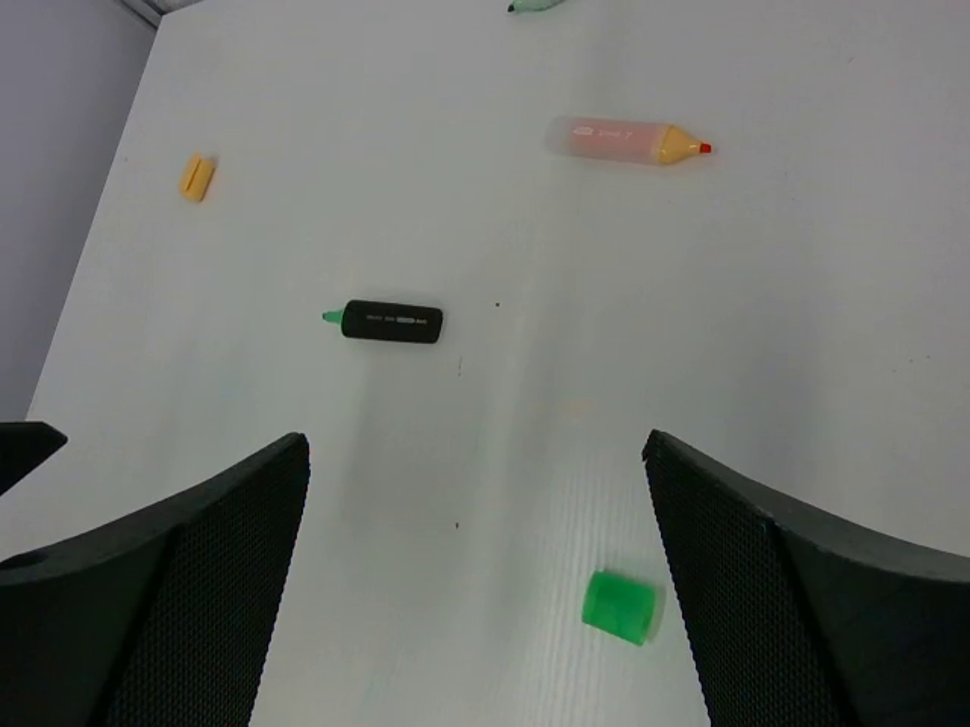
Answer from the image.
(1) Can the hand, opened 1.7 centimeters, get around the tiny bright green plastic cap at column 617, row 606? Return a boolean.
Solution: false
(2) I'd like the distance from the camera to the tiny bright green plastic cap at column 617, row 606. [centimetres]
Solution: approximately 28.5 centimeters
